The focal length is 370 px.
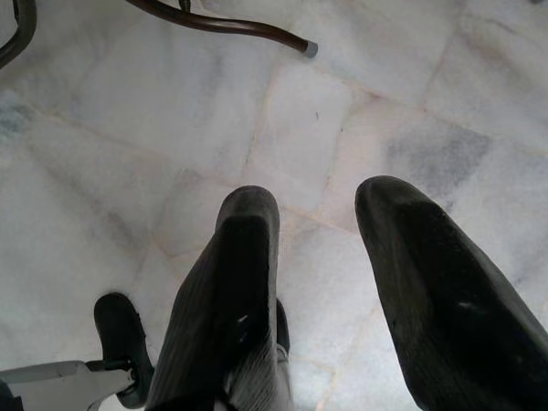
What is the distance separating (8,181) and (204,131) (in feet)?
1.26

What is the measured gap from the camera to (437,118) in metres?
0.66

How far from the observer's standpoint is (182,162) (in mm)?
672

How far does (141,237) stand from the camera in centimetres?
66.2

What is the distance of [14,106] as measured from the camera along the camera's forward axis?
0.71m

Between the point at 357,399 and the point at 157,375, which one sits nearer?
the point at 157,375

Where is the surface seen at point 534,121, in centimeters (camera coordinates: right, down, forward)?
(47.2, -15.3, 64.8)

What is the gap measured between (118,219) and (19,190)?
203 millimetres

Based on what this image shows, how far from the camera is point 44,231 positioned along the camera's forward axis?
2.220 feet

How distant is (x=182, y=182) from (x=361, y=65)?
392 millimetres

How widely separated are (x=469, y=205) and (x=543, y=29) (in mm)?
358

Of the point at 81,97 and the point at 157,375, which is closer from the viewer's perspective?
the point at 157,375

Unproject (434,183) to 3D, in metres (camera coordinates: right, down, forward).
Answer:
(0.288, -0.040, 0.648)

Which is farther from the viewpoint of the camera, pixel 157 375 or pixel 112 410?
pixel 112 410

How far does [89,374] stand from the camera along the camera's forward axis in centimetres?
46.5

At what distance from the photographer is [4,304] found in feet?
2.20

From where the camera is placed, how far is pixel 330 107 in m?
0.67

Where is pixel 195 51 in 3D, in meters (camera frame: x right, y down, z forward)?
(-0.146, -0.291, 0.691)

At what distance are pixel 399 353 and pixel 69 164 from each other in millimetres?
739

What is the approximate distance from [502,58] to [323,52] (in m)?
0.33

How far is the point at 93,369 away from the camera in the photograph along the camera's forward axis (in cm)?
49.7
